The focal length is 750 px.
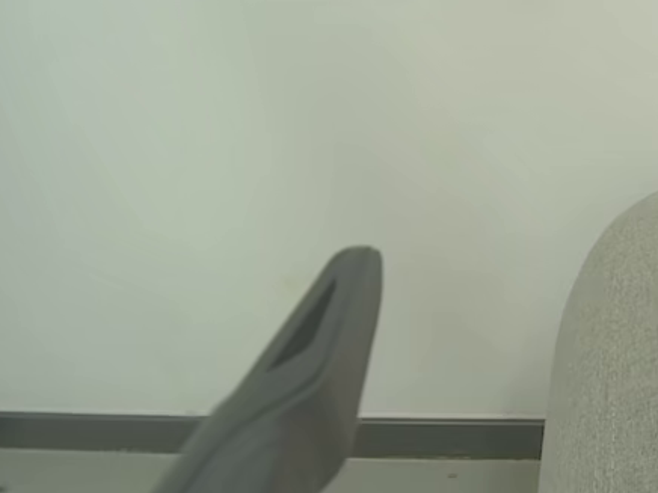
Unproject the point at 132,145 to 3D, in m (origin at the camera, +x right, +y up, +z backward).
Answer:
(-0.140, 0.076, -0.622)

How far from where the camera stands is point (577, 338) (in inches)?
14.17

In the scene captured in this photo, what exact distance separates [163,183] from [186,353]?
0.182 metres

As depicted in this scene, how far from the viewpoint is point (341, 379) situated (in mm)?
98

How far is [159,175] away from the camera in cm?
62.9

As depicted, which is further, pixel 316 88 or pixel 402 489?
pixel 402 489

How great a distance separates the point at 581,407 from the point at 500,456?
1.308 ft

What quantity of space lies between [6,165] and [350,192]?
0.920 ft

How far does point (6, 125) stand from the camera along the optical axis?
65.2 centimetres

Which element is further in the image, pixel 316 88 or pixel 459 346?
pixel 459 346

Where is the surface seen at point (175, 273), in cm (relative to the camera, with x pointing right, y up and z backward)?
(-12.1, -2.2, -68.4)

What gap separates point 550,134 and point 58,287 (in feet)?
1.524

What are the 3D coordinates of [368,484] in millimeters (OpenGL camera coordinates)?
(37, -223, -717)

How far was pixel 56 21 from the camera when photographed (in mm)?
582

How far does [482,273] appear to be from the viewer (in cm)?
57.6

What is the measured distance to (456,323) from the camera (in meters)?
0.615

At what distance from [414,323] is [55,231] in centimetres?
30.5

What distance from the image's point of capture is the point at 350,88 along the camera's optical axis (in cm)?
52.6

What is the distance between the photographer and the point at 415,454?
71.8 cm

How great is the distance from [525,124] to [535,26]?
68 mm
